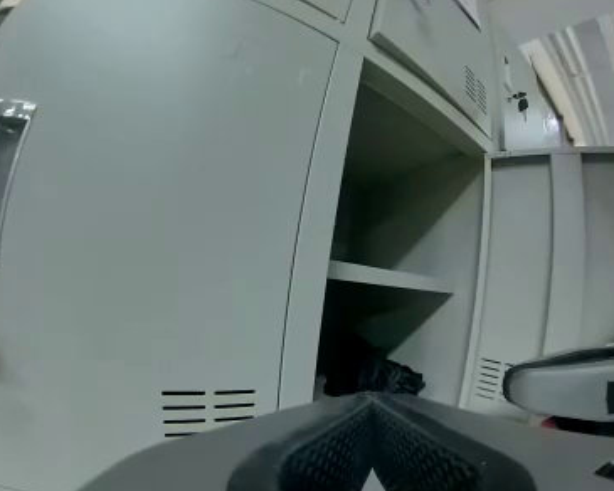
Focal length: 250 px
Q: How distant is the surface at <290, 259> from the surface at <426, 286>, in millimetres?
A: Just about 233 millimetres.
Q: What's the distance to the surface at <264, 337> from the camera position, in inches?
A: That's 7.2 inches.
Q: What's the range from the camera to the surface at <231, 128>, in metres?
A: I'd say 0.182 metres.
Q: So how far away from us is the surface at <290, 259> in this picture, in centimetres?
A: Roughly 19.5 centimetres.
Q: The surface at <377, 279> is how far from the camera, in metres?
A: Around 0.297 metres.
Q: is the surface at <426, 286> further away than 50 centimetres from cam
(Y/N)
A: N.
